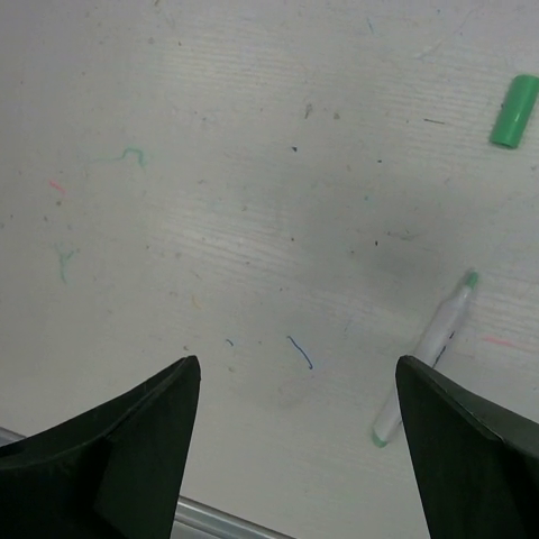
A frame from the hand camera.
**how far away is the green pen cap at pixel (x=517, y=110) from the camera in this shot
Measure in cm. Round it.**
20 centimetres, roughly.

